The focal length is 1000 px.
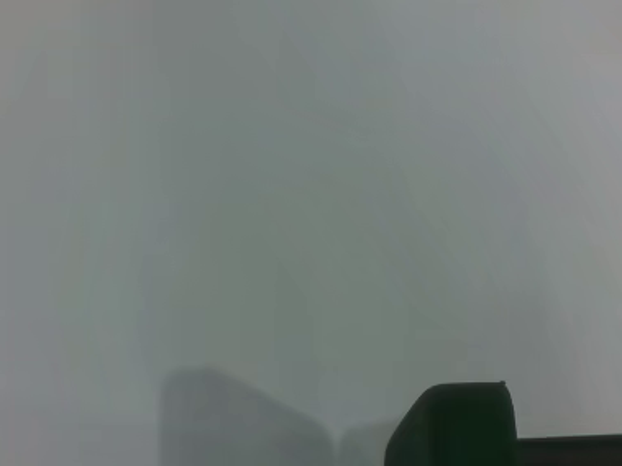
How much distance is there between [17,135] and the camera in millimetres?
276

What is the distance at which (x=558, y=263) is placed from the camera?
1.131ft

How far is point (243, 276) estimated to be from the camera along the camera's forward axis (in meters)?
0.290

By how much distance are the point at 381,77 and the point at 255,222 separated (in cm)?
7.7

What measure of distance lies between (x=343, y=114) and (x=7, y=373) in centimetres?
14.1

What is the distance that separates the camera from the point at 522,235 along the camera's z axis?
1.124ft

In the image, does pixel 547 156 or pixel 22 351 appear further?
pixel 547 156

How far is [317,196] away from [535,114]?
0.100 m

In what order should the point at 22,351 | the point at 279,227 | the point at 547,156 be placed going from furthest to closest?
the point at 547,156, the point at 279,227, the point at 22,351

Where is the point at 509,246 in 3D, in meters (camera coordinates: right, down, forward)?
(0.066, 0.005, 0.338)

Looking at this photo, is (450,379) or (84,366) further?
(450,379)

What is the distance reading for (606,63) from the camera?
395 millimetres

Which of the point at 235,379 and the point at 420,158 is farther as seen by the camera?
the point at 420,158

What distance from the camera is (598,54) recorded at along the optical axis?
0.395 m

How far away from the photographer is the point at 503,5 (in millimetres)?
382

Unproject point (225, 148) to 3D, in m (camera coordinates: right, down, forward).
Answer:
(-0.026, -0.026, 0.305)

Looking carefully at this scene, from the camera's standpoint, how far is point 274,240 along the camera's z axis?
0.300 m

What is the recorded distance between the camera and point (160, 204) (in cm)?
28.7

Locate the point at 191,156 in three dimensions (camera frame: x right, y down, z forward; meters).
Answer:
(-0.036, -0.023, 0.299)

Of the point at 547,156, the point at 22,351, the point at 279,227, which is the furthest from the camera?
the point at 547,156

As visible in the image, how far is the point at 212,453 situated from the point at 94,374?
0.125ft

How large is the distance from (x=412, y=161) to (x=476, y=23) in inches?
2.71

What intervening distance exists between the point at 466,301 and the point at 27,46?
0.155 m
